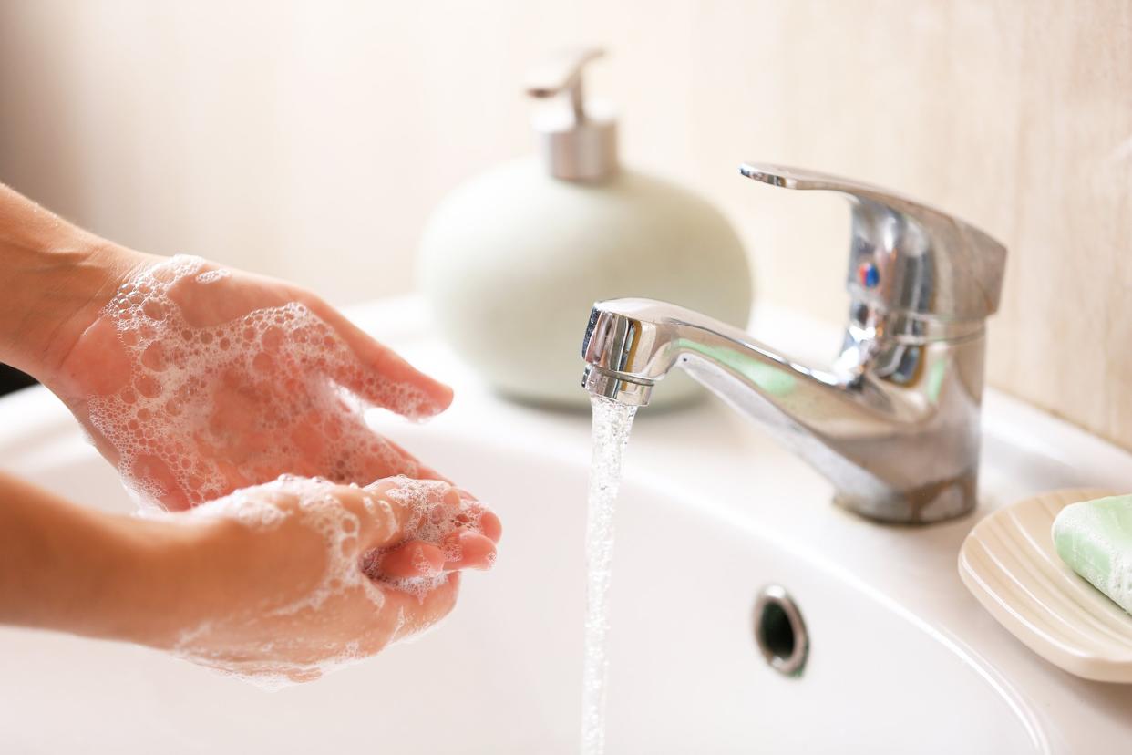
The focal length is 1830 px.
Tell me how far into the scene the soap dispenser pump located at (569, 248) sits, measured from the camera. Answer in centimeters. 71.1 centimeters
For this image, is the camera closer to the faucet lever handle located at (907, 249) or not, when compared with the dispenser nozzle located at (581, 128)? yes
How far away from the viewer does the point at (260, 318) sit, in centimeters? 63.8 centimeters
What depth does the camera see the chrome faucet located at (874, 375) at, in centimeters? 63.1 centimeters
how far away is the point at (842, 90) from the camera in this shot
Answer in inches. 29.3 inches
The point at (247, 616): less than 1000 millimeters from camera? yes
